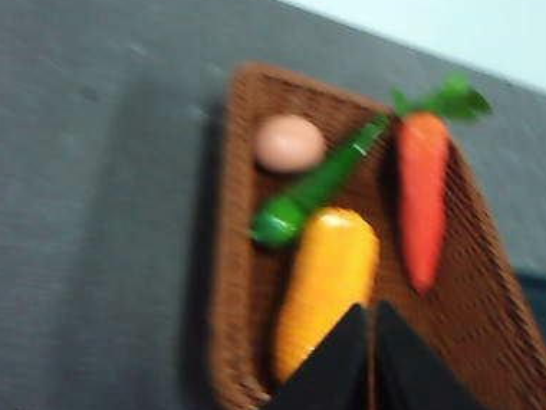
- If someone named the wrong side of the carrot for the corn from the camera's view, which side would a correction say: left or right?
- Left.
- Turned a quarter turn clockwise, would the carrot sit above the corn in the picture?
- No.
